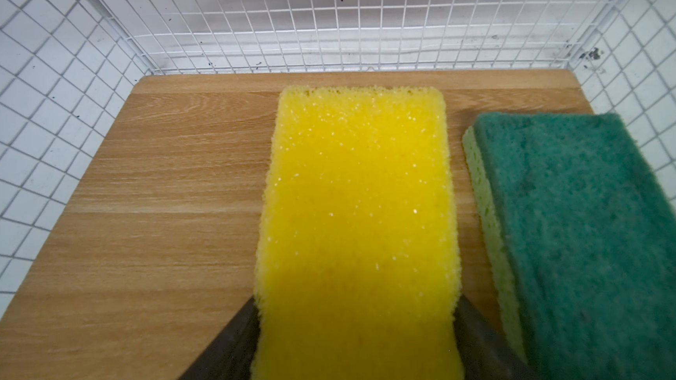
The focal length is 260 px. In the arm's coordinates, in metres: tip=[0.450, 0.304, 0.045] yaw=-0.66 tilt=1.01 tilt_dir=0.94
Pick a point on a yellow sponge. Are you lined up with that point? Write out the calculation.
Yellow sponge: pixel (357, 186)
Where the gripper would land, going straight down: (354, 303)
Error right in the image ≈ 0.002 m
Error up in the image ≈ 0.035 m
Image right, in the arm's axes = (cos(yaw), sin(yaw)) = (cos(-0.66), sin(-0.66)) = (0.790, -0.613)
Image up, in the arm's axes = (-sin(yaw), cos(yaw)) = (0.613, 0.790)
Move = error right * image right + error up * image up = 0.002 * (0.790, -0.613) + 0.035 * (0.613, 0.790) = (0.023, 0.026) m
Goal = tip + move = (0.450, 0.304) + (0.023, 0.026) = (0.473, 0.330) m
Distance to move = sqrt(0.023^2 + 0.026^2) = 0.035 m
Lined up (within 0.02 m)? 0.035 >= 0.02, so no
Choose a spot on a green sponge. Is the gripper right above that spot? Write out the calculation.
Green sponge: pixel (592, 226)
Where the gripper would land, going straight down: (354, 303)
Error right in the image ≈ 0.093 m
Error up in the image ≈ 0.024 m
Image right, in the arm's axes = (cos(yaw), sin(yaw)) = (cos(-0.66), sin(-0.66)) = (0.790, -0.613)
Image up, in the arm's axes = (-sin(yaw), cos(yaw)) = (0.613, 0.790)
Move = error right * image right + error up * image up = 0.093 * (0.790, -0.613) + 0.024 * (0.613, 0.790) = (0.088, -0.038) m
Goal = tip + move = (0.450, 0.304) + (0.088, -0.038) = (0.538, 0.266) m
Distance to move = sqrt(0.088^2 + (-0.038)^2) = 0.096 m
Lined up (within 0.02 m)? 0.096 >= 0.02, so no
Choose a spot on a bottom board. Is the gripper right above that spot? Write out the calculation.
Bottom board: pixel (146, 207)
Where the gripper would land, going straight down: (354, 303)
Error right in the image ≈ -0.107 m
Error up in the image ≈ 0.042 m
Image right, in the arm's axes = (cos(yaw), sin(yaw)) = (cos(-0.66), sin(-0.66)) = (0.790, -0.613)
Image up, in the arm's axes = (-sin(yaw), cos(yaw)) = (0.613, 0.790)
Move = error right * image right + error up * image up = -0.107 * (0.790, -0.613) + 0.042 * (0.613, 0.790) = (-0.059, 0.099) m
Goal = tip + move = (0.450, 0.304) + (-0.059, 0.099) = (0.391, 0.403) m
Distance to move = sqrt((-0.059)^2 + 0.099^2) = 0.115 m
Lined up (within 0.02 m)? 0.115 >= 0.02, so no
